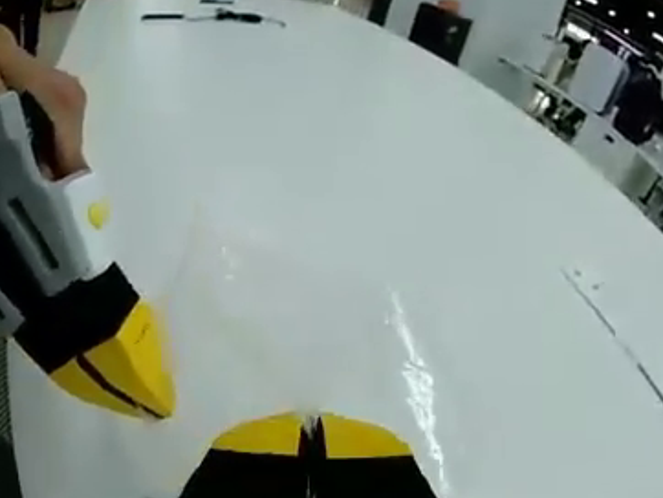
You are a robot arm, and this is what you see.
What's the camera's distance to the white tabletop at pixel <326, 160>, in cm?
47.7 cm.
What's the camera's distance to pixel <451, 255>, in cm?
40.7 cm.
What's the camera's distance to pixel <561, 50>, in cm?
182.2 cm.
